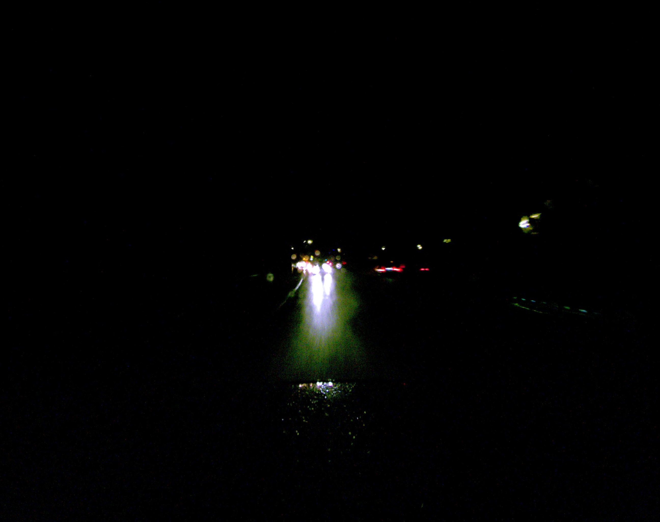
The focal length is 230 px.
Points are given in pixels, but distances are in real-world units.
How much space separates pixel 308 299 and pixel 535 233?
43228 mm

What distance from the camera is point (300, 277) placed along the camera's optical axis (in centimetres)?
2202

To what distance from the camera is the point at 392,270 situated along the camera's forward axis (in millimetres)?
18087

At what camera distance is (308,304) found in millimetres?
9166

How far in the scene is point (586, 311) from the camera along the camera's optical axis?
6784 mm

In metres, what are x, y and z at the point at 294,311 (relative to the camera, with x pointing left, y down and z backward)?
(1.29, 1.66, -8.04)

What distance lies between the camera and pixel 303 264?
70.0 meters

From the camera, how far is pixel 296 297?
36.5 ft

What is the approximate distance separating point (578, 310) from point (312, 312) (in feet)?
27.0

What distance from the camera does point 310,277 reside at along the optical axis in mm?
23802

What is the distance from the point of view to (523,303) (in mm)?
8153

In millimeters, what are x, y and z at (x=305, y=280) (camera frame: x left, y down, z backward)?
(2295, 1523, -21017)

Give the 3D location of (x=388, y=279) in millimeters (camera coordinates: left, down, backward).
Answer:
(-4991, 1375, -20170)

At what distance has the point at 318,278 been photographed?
2265 centimetres
